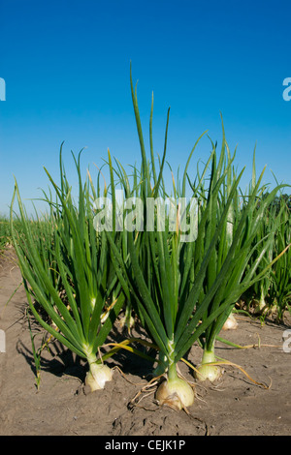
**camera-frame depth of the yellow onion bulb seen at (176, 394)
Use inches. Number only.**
40.1

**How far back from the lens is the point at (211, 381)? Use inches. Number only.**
45.4

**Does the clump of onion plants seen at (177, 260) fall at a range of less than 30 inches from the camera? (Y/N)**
N

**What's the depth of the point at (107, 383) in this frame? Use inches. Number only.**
45.1

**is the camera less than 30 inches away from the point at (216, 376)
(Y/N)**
N

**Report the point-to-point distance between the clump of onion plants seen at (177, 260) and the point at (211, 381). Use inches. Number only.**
13.1

